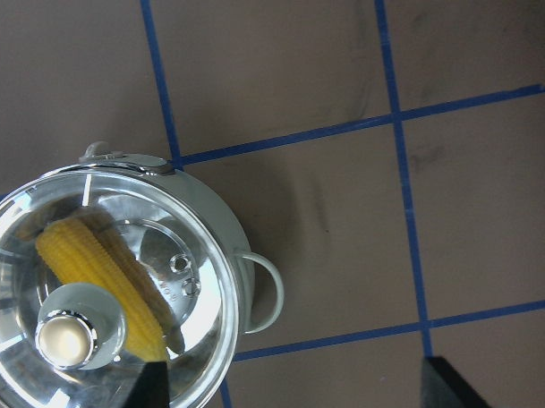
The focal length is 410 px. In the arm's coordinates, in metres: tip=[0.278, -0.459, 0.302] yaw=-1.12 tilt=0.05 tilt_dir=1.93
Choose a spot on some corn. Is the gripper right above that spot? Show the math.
Corn: pixel (66, 245)
Where the gripper would land: (286, 242)
Error right in the image ≈ -0.199 m
Error up in the image ≈ 0.015 m
Image right, in the arm's axes = (cos(yaw), sin(yaw)) = (cos(-1.12), sin(-1.12)) = (0.436, -0.900)
Image up, in the arm's axes = (-sin(yaw), cos(yaw)) = (0.900, 0.436)
Move = error right × image right + error up × image up = -0.199 × (0.436, -0.900) + 0.015 × (0.900, 0.436) = (-0.073, 0.186) m
Goal = tip + move = (0.278, -0.459) + (-0.073, 0.186) = (0.205, -0.273) m
Length of the move = √((-0.073)² + 0.186²) = 0.200 m
Lined up (within 0.02 m)? 0.200 ≥ 0.02, so no
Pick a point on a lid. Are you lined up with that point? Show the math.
Lid: pixel (53, 385)
Where the gripper would land: (286, 242)
Error right in the image ≈ -0.207 m
Error up in the image ≈ -0.106 m
Image right, in the arm's axes = (cos(yaw), sin(yaw)) = (cos(-1.12), sin(-1.12)) = (0.436, -0.900)
Image up, in the arm's axes = (-sin(yaw), cos(yaw)) = (0.900, 0.436)
Move = error right × image right + error up × image up = -0.207 × (0.436, -0.900) + (-0.106) × (0.900, 0.436) = (-0.186, 0.140) m
Goal = tip + move = (0.278, -0.459) + (-0.186, 0.140) = (0.092, -0.319) m
Length of the move = √((-0.186)² + 0.140²) = 0.233 m
Lined up (within 0.02 m)? 0.233 ≥ 0.02, so no
